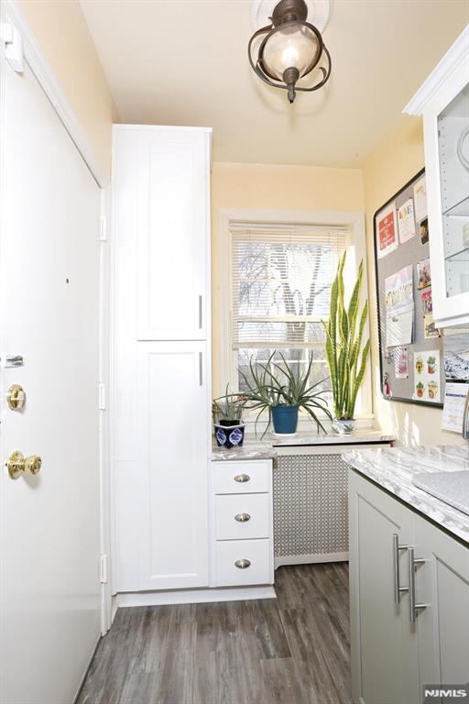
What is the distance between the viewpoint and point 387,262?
95.0 inches

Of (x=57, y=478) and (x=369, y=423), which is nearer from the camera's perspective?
(x=57, y=478)

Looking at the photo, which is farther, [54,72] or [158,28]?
[158,28]

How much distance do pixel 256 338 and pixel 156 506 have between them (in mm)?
1281

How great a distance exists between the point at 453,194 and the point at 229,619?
2.09 metres

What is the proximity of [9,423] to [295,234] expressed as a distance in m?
2.29

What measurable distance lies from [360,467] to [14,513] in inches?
40.5

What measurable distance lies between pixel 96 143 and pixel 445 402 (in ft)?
6.59

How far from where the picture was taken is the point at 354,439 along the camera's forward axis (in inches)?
92.5

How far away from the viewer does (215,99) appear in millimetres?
2033

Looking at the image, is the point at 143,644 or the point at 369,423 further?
the point at 369,423

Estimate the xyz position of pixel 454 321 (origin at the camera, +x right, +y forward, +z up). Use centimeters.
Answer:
(75, 131, 10)

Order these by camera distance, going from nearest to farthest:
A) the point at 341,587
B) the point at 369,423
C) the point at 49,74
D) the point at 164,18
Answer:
the point at 49,74
the point at 164,18
the point at 341,587
the point at 369,423

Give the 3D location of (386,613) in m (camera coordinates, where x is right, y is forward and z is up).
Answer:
(0.45, 1.12, -0.77)

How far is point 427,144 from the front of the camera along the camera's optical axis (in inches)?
55.6

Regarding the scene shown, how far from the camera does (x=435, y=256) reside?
54.8 inches

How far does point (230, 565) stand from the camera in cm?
200

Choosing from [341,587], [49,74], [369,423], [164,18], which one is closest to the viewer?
[49,74]

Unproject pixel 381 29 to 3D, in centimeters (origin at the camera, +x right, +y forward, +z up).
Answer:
(62, 162, 136)

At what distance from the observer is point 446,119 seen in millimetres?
1329

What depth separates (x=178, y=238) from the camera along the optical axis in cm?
204

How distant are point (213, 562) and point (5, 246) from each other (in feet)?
5.80

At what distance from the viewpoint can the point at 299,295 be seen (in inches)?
108
